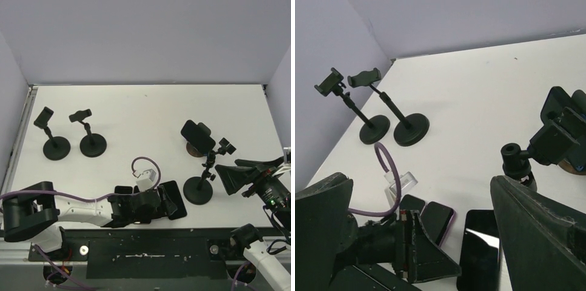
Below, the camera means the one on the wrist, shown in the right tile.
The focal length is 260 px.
After a 7 cm push forward along its pointing axis, is the end effector still shy of the purple-edged phone seen at <437, 215>?
1. Yes 2. No
1. Yes
What's the horizontal offset of the purple-edged phone seen at <437, 215> from the tool tip in this view?
1. 2.9 cm right 2. 2.9 cm left
1. 2.9 cm right
